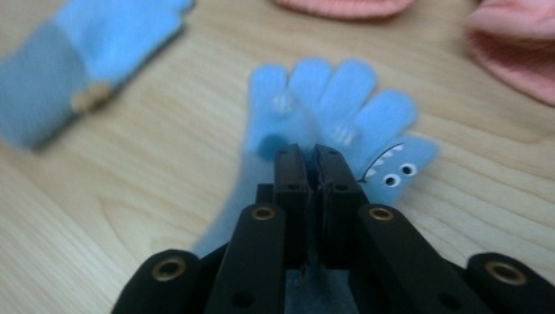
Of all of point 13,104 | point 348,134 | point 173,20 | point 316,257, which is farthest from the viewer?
point 173,20

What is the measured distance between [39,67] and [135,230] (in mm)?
100

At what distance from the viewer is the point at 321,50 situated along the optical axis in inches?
6.06

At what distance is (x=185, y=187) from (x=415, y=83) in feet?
0.394

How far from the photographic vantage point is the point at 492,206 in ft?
0.362

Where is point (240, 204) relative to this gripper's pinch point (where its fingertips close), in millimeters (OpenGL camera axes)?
(-23, -13, 0)

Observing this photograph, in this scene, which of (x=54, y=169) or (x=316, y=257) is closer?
(x=316, y=257)

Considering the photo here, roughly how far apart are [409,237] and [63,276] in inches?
4.87

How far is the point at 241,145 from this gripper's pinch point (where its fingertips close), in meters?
0.030

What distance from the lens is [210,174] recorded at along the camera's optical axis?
12.4cm

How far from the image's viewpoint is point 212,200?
0.390 ft

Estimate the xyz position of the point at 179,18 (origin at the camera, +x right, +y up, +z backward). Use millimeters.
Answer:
(-55, 79, -162)

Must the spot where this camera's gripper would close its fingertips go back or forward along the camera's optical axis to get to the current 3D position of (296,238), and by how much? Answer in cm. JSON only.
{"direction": "back", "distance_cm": 3.8}

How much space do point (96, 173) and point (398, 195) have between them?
0.421ft

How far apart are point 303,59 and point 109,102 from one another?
10.4 cm

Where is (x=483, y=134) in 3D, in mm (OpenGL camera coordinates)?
(91, 10, -125)

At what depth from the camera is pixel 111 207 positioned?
0.120 metres

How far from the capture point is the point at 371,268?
0.205 feet

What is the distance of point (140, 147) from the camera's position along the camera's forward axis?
133 mm

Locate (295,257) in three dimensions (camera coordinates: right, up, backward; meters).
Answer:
(0.005, -0.026, -0.075)

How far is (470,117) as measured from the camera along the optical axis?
0.129 meters

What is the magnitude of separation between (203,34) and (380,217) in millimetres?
147

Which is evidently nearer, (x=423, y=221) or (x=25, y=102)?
(x=423, y=221)

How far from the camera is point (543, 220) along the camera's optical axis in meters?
0.107

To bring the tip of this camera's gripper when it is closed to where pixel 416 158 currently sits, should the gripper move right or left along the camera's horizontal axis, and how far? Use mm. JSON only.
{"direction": "right", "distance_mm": 46}

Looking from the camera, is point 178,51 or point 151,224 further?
point 178,51

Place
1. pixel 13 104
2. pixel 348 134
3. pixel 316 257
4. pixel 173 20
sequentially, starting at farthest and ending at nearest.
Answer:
pixel 173 20, pixel 13 104, pixel 348 134, pixel 316 257
